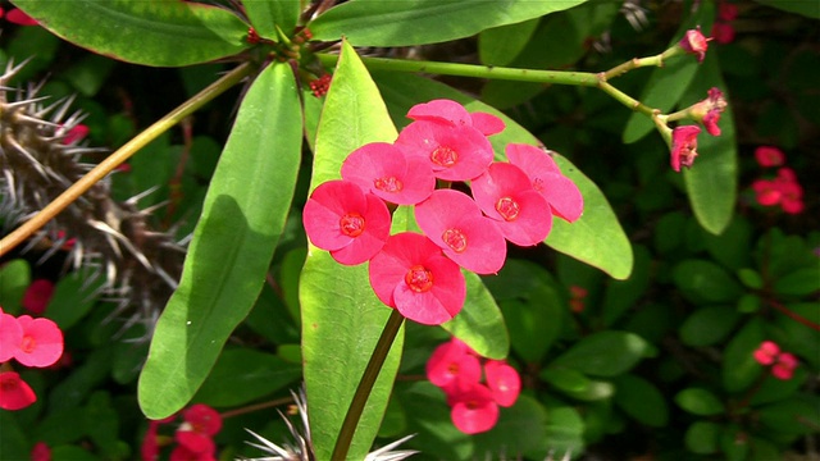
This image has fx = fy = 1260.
Query: How big is the pink flower at (456, 115) along its longest side?
Result: 1.3 centimeters
Query: Actual length of the large green leaf at (228, 243), please.
Result: 6.0 centimeters
Query: what depth is the pink flower at (456, 115) at
Result: 17.9 centimeters
